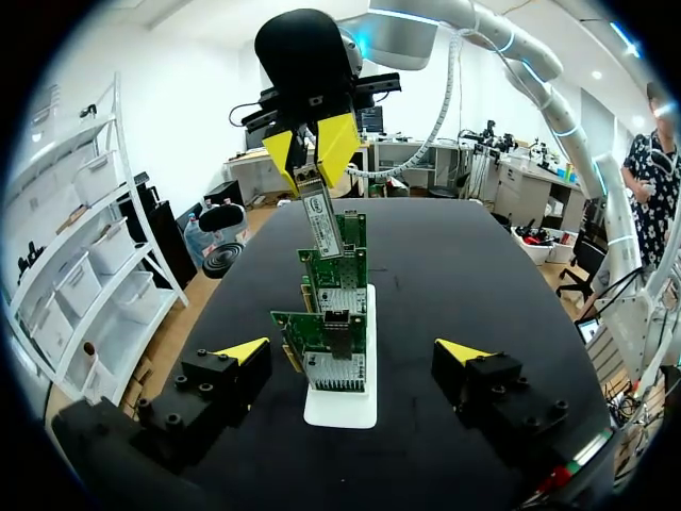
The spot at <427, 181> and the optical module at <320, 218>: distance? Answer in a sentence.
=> In the real scene, the spot at <427, 181> and the optical module at <320, 218> are separated by 2902 mm, point to point.
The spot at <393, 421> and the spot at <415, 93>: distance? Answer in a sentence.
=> In the real scene, the spot at <393, 421> and the spot at <415, 93> are separated by 3128 mm, point to point.
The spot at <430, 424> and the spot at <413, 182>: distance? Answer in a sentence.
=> In the real scene, the spot at <430, 424> and the spot at <413, 182> are separated by 2879 mm, point to point.
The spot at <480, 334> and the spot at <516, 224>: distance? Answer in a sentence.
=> In the real scene, the spot at <480, 334> and the spot at <516, 224> are separated by 1900 mm, point to point.
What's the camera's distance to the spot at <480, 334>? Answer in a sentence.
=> From the viewpoint of this photo, the spot at <480, 334> is 278 mm away.
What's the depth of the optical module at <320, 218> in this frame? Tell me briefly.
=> The optical module at <320, 218> sits 129 mm from the camera.
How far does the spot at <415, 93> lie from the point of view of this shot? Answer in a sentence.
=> The range from the camera to the spot at <415, 93> is 2174 mm.
